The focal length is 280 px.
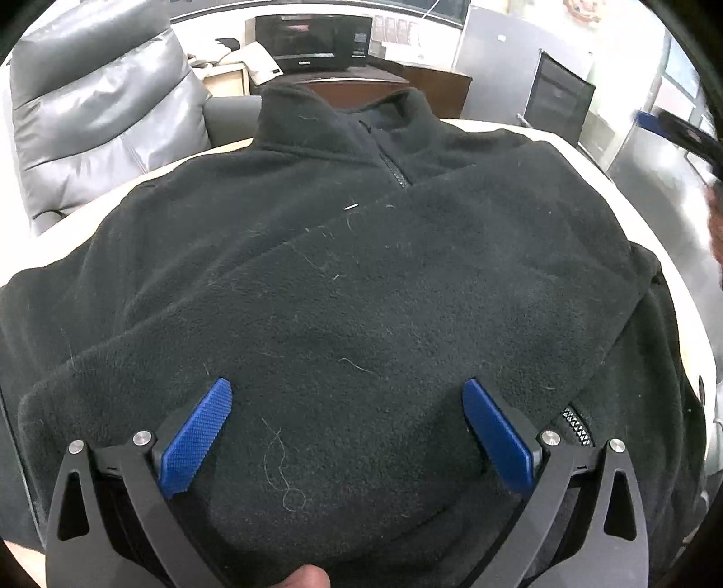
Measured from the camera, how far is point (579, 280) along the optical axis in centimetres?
14.4

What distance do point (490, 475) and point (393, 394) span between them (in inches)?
2.28

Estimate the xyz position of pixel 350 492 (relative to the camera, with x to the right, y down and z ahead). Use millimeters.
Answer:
(-2, 76, 91)

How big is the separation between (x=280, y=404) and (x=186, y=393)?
47mm

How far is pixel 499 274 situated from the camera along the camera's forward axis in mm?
144

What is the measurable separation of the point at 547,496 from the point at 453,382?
0.07m

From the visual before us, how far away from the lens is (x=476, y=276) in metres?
0.14

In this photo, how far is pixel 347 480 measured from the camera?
93 mm

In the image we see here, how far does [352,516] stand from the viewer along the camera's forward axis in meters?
0.09

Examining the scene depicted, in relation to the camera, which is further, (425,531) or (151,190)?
(151,190)

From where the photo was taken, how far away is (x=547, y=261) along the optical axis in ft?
0.49

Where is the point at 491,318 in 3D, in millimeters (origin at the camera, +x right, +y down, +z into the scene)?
(70, 10, 129)

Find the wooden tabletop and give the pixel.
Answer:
(597, 183)

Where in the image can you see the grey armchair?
(99, 117)

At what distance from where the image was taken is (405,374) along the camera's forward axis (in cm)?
11.6

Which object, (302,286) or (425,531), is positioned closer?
(425,531)

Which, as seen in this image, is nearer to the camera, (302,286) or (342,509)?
(342,509)

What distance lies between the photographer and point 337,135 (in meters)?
0.19

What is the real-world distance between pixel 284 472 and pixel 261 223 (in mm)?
135
